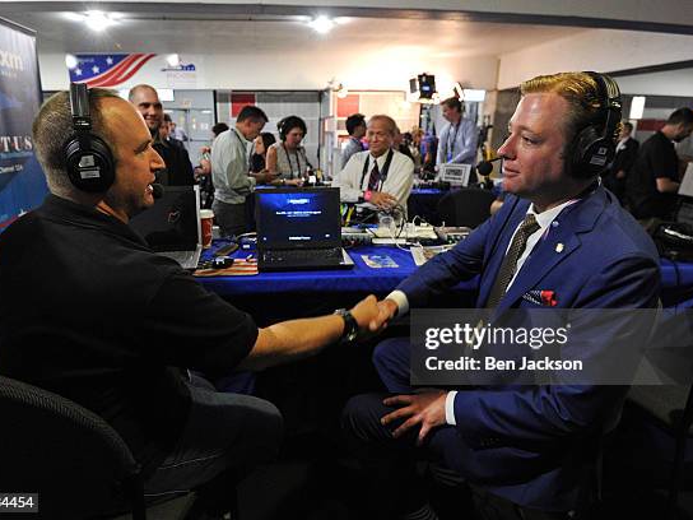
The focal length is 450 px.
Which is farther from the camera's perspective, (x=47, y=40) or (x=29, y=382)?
(x=47, y=40)

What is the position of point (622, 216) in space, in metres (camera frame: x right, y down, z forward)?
(0.78, -0.12, 1.28)

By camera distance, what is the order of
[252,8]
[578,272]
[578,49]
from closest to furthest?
[578,272] < [252,8] < [578,49]

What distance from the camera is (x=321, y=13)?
4.05m

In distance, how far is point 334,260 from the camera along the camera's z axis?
7.05 ft

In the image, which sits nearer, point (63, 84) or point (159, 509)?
point (159, 509)

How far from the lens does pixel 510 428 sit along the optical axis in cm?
119

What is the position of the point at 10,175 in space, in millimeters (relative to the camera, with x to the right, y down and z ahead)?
(-1940, -489, 2568)

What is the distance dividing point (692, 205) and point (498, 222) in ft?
9.16

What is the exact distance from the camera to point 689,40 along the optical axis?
5.63 meters

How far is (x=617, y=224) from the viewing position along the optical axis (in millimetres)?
1232

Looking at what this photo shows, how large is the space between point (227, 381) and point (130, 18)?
6031mm

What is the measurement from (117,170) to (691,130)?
5851 millimetres

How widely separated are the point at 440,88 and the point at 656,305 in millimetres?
9443

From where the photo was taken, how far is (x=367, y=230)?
2.73 m

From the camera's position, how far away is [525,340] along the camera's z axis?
1329mm

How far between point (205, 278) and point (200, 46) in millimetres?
7742

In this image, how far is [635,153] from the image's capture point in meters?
6.96

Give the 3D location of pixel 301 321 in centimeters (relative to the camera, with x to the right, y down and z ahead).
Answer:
(-13, 18, 133)

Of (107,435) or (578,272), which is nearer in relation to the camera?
(107,435)

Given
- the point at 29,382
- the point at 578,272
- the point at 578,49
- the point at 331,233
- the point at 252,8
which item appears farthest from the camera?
the point at 578,49

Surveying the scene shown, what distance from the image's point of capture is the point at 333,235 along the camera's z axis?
2259 millimetres

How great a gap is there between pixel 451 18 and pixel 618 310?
4.02 m
